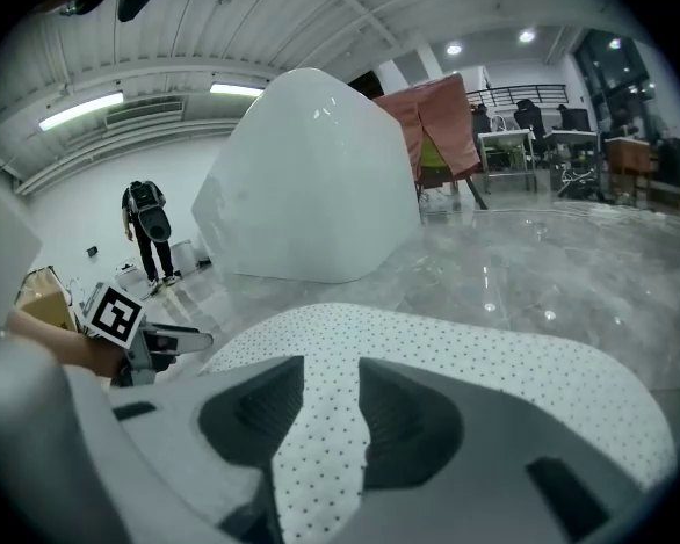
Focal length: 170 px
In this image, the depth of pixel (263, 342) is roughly 11.7 in.
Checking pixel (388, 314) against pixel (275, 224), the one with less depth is pixel (388, 314).
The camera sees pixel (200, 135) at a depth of 88.2 in.
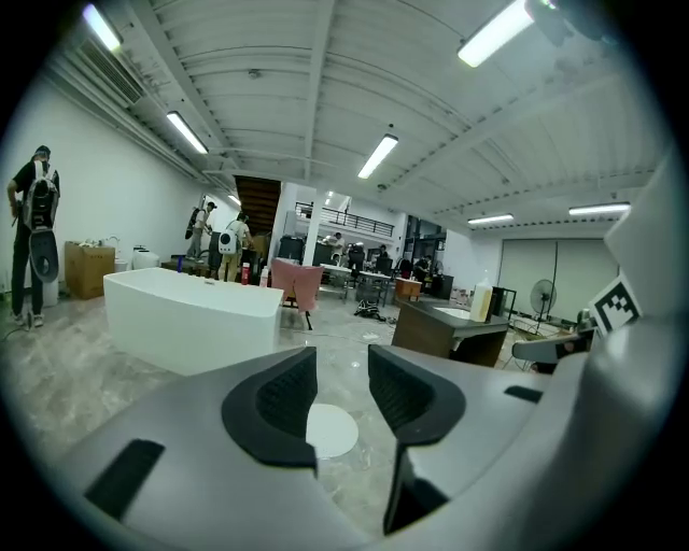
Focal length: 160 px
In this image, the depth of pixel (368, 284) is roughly 163.1 in.
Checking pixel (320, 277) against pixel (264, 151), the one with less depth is pixel (320, 277).
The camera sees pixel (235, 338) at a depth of 31.5 in.
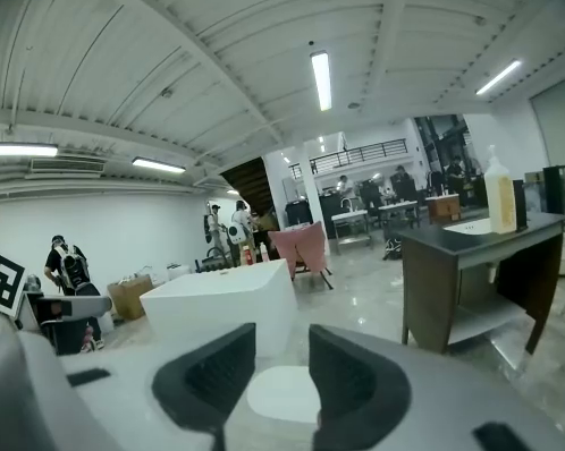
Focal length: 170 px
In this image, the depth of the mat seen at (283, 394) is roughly 26.7 in.
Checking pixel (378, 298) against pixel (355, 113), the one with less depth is pixel (378, 298).
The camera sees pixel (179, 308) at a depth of 46.0 in.
